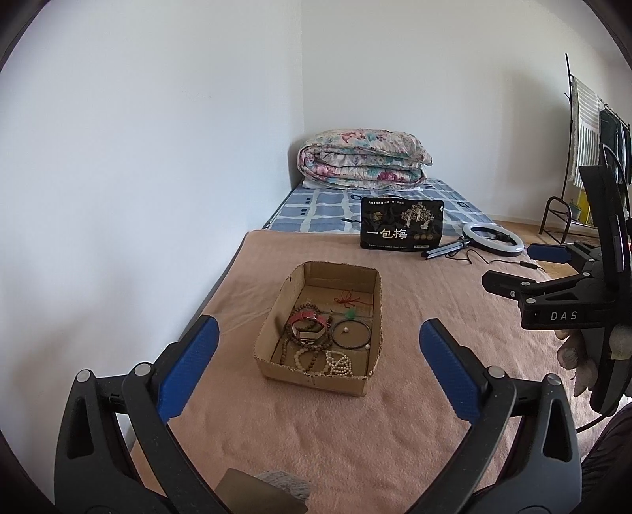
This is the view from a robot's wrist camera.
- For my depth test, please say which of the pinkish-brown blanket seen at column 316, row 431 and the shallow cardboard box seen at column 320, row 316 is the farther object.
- The shallow cardboard box.
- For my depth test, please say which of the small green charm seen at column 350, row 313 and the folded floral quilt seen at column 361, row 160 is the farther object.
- The folded floral quilt.
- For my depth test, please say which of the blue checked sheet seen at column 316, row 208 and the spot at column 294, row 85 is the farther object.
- The spot at column 294, row 85.
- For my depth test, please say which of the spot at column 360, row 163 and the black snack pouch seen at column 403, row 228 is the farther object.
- The spot at column 360, row 163.
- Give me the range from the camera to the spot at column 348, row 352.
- 37.2 centimetres.
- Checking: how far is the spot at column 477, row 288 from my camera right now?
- 50.0 centimetres.
